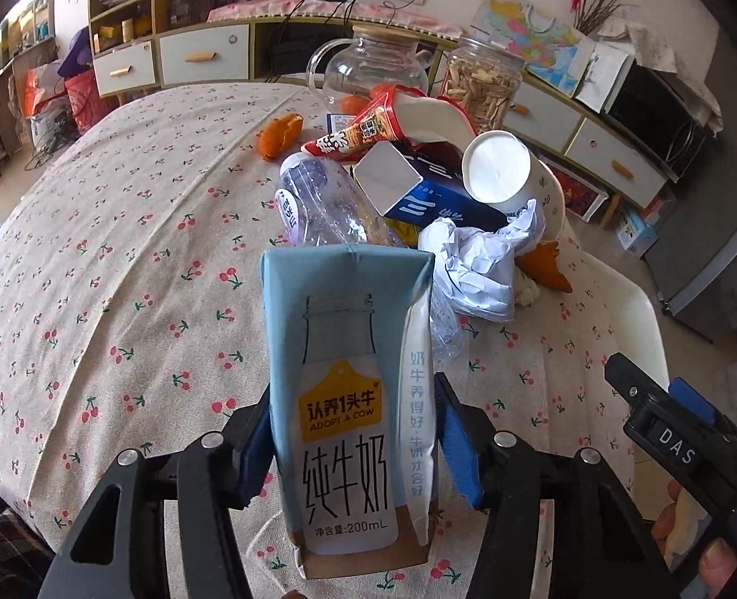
1. Depth reading at the point at (390, 147), in inches?
7.2 inches.
2. Find out if the point at (365, 203) is farther than 15 inches from the camera
No
3. The point at (413, 188) is further than the point at (276, 400) by how much, in inches?
The gap is 3.6 inches.
